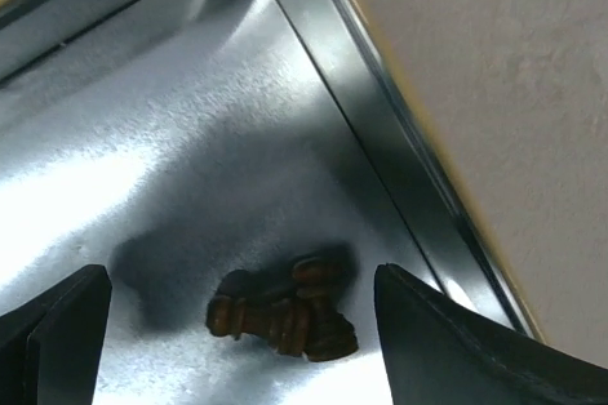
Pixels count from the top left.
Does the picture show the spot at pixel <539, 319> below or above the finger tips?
below
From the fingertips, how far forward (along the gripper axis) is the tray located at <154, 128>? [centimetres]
~3.7cm
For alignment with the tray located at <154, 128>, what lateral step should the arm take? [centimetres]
left by 2.4cm
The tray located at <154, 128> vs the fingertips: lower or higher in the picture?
higher
